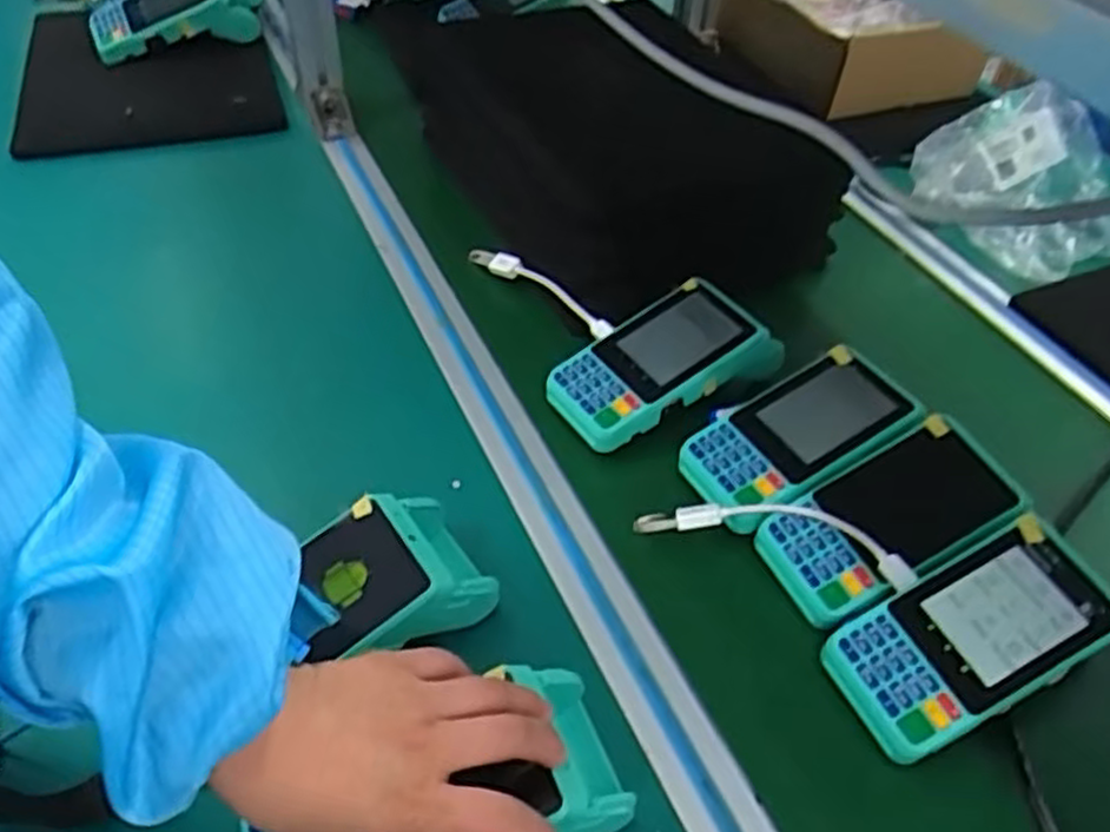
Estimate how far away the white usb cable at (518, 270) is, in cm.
68.4
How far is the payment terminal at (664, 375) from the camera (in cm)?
61.5
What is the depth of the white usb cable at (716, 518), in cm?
52.3
